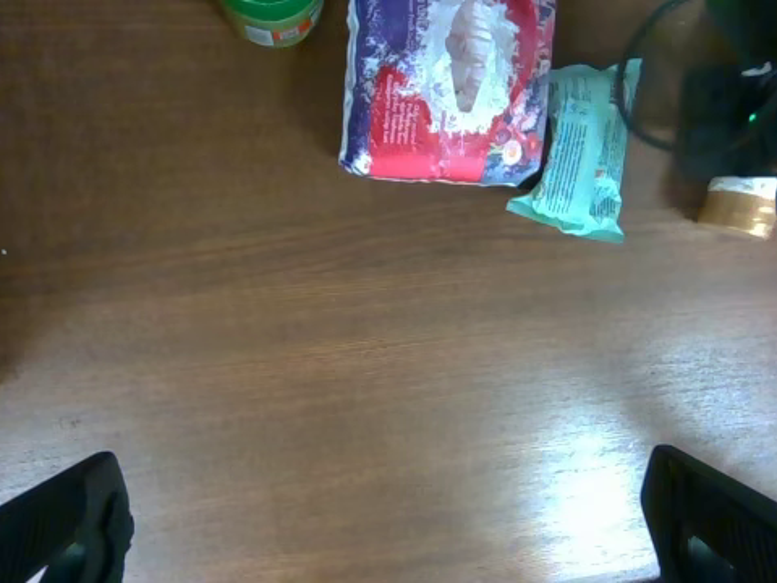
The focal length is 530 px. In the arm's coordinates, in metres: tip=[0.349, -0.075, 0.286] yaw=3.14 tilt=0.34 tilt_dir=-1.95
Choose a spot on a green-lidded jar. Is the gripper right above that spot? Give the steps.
Green-lidded jar: pixel (274, 23)
Going straight down, the gripper lands at: (336, 282)
Error right in the picture ≈ -0.036 m
Error up in the picture ≈ 0.156 m
Picture right, in the arm's axes = (cos(yaw), sin(yaw)) = (cos(3.14), sin(3.14)) = (-1.000, 0.002)
Picture up, in the arm's axes = (-sin(yaw), cos(yaw)) = (-0.002, -1.000)
Move = error right × picture right + error up × picture up = -0.036 × (-1.000, 0.002) + 0.156 × (-0.002, -1.000) = (0.036, -0.156) m
Goal = tip + move = (0.349, -0.075) + (0.036, -0.156) = (0.385, -0.231) m
Distance to move = √(0.036² + (-0.156)²) = 0.160 m
Lined up (within 0.02 m)? 0.160 ≥ 0.02, so no
